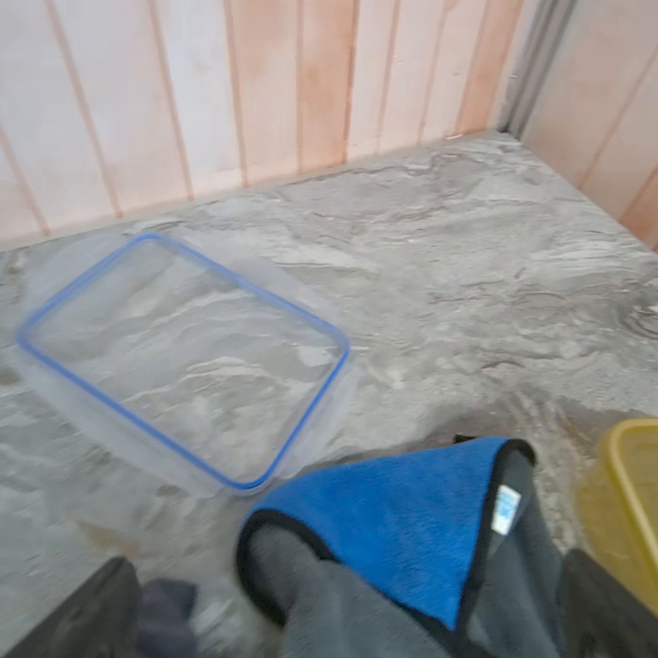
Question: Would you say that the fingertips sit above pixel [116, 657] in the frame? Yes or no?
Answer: Yes.

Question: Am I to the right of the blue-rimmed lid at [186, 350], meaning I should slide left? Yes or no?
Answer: yes

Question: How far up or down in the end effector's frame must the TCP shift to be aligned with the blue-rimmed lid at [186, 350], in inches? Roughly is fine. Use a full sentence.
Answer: The up/down offset of the blue-rimmed lid at [186, 350] from the tool axis, in the gripper's frame, is 4in down.

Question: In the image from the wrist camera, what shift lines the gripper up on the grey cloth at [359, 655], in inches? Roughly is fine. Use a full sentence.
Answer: Lining the jaws up with the grey cloth at [359, 655] requires a translation of 0in right and 6in down.

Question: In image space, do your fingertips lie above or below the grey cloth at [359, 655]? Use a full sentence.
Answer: In the frame, the fingertips are above the grey cloth at [359, 655].

